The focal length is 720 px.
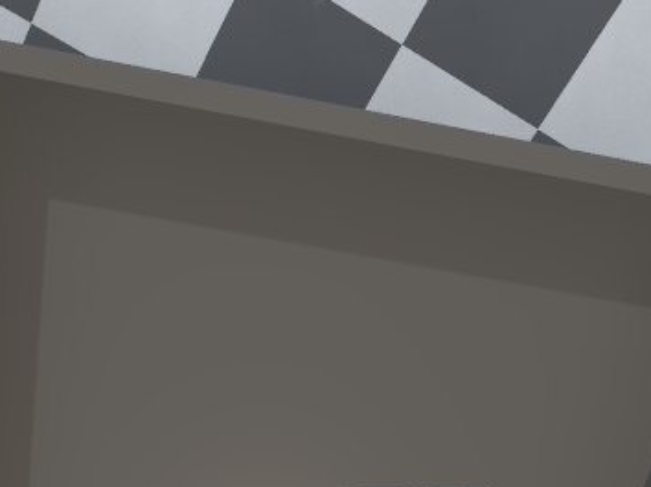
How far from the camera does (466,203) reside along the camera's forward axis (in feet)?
0.66

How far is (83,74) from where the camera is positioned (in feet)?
0.53

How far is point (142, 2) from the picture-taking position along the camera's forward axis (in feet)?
0.63

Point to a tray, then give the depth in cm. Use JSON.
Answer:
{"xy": [295, 362], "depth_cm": 21.2}

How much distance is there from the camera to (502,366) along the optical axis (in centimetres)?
21.3

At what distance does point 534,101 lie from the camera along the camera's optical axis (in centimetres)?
19.9

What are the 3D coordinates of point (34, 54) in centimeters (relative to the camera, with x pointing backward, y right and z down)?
(-16.1, -6.4, -4.1)

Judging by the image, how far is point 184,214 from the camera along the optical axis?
0.20 m

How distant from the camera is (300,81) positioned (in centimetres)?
19.7

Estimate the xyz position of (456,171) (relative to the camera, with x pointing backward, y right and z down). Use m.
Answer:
(-0.200, 0.036, -0.019)

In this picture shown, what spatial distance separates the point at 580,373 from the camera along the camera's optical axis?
0.21 metres
